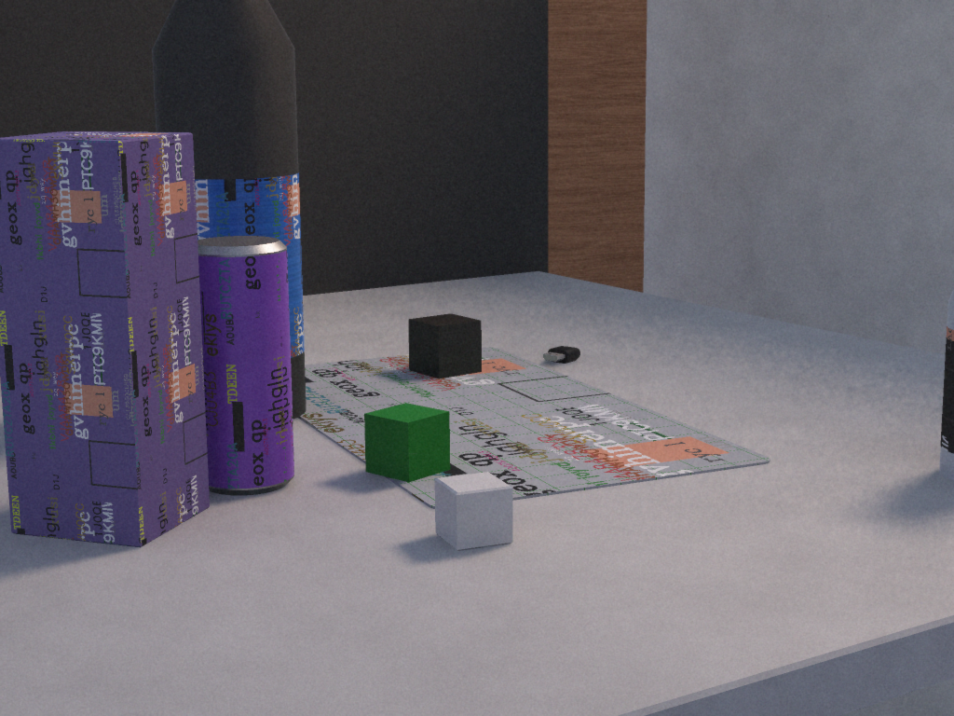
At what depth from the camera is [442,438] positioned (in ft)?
2.81

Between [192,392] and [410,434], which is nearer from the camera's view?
[192,392]

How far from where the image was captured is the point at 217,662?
1.977 ft

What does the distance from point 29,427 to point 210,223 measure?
0.756 ft

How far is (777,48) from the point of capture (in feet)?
4.95

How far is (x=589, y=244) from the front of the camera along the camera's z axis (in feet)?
11.28

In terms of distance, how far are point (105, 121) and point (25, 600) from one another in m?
0.76

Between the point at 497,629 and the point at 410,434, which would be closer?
the point at 497,629

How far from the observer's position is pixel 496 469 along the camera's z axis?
86.6 centimetres

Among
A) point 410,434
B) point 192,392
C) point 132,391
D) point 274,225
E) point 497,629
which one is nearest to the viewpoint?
point 497,629

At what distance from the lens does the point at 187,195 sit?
76.3cm

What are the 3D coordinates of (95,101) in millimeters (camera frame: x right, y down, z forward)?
(-332, -223, 1339)

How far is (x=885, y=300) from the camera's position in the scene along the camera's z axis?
1.43 metres

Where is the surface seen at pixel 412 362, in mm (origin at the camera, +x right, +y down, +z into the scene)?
(-47, 3, 1126)

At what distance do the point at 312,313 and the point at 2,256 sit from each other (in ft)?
2.14

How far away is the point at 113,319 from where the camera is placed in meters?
0.72

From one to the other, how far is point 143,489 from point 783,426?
1.366 feet
